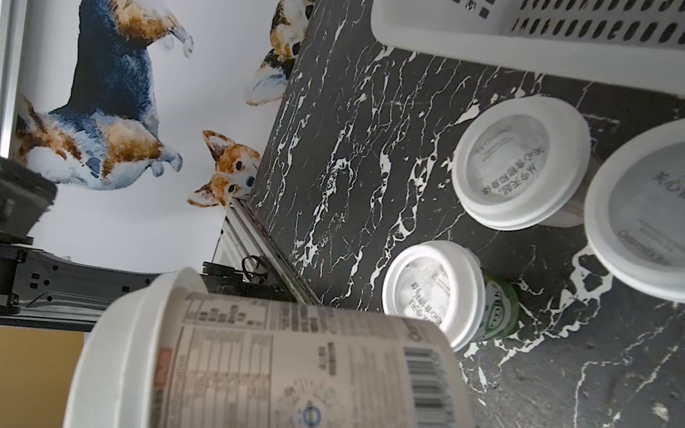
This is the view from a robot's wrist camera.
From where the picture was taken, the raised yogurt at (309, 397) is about 0.07 meters away.
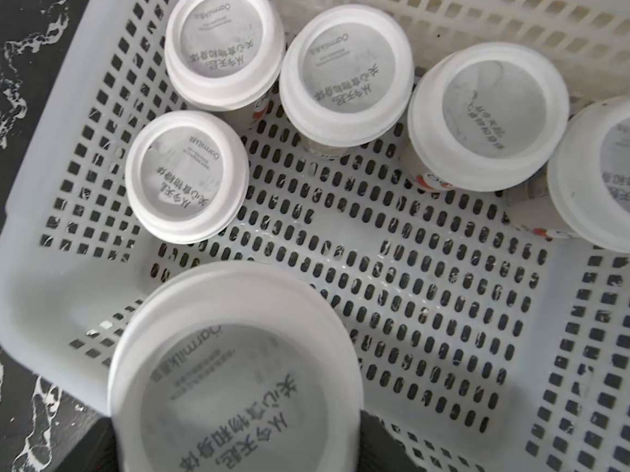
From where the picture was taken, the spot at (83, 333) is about 0.18 meters away.
